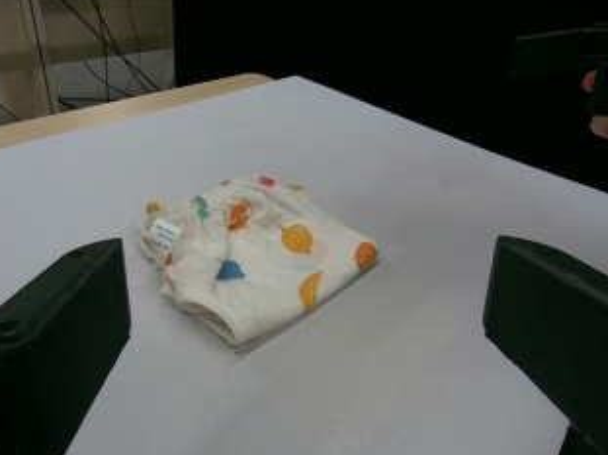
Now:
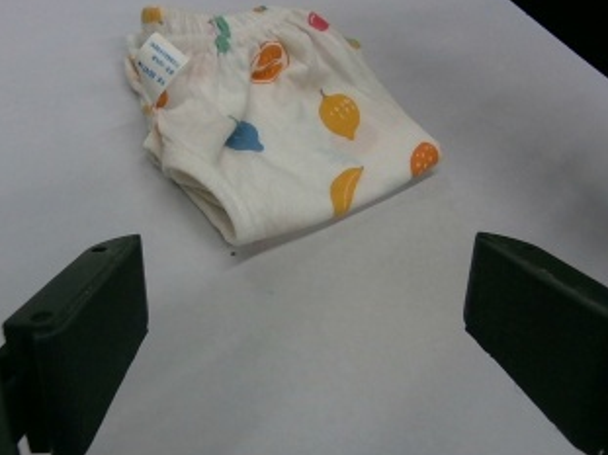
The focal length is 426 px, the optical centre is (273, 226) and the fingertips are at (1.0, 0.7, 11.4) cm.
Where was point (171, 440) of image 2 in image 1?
out of view
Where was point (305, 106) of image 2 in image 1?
[271, 239]
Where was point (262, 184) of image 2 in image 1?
[248, 298]
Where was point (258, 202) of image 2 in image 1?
[246, 311]
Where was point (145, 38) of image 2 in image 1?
[151, 222]
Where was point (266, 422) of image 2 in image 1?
out of view
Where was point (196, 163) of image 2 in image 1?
[198, 294]
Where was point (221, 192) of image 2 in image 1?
[219, 309]
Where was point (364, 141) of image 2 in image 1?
[318, 253]
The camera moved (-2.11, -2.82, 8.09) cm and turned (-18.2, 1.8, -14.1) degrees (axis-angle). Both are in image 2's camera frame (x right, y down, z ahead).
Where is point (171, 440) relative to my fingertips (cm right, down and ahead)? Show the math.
Match in image 1: out of view, so can't triangulate
Depth ≈ 14.7 cm
Right of the camera = (x − centre x) × depth ÷ focal length = (171 − 273) × 14.7 ÷ 426 = -3.5 cm
Down from the camera = (y − centre y) × depth ÷ focal length = (440 − 226) × 14.7 ÷ 426 = 7.4 cm
From the fingertips = (right, down, depth) − fingertips = (-3.5, 7.4, 14.7) − (1.0, 0.7, 11.4) = (-4.5, 6.7, 3.3) cm
Would the fingertips close on that exact spot? no
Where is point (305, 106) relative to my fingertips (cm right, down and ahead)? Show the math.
Match in image 1: (271, 239)
Lens distortion: small
Without the rotation = (271, 239) rotated by (18.2, -1.8, 14.1) degrees = (271, 99)
Disparity in x = 271 − 305 = -34 px
Pixels from centre = 271 − 273 = -2 px
Depth = (focal length × move right − pixels from centre × move ahead) ÷ disparity = (426 × (-2.11) − (-2) × 8.09) ÷ (-34) = (-898.86 − (-16.18)) ÷ (-34) = -882.68 ÷ (-34) = 26.0 cm
Right of the camera = (x − centre x) × depth ÷ focal length = (305 − 273) × 26.0 ÷ 426 = 2.0 cm
Down from the camera = (y − centre y) × depth ÷ focal length = (106 − 226) × 26.0 ÷ 426 = -7.3 cm
From the fingertips = (right, down, depth) − fingertips = (2.0, -7.3, 26.0) − (1.0, 0.7, 11.4) = (1.0, -8.0, 14.6) cm
Would the fingertips close on that exact spot? no
